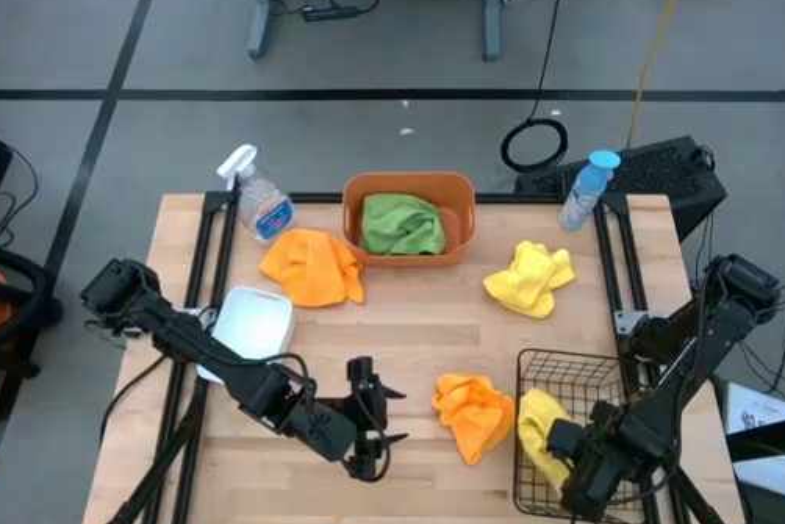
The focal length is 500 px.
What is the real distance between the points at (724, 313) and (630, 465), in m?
0.229
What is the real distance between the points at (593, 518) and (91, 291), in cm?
77.7
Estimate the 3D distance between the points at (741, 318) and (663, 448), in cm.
18.8
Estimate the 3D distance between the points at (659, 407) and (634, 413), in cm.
3.2
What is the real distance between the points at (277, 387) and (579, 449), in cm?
46.2
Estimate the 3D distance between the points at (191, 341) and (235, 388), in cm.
8.4
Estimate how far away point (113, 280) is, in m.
0.666
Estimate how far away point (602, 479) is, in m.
0.650
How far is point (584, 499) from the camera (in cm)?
66.5
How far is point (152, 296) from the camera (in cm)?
63.9
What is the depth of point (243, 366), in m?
0.666
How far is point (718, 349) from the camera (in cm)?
61.9
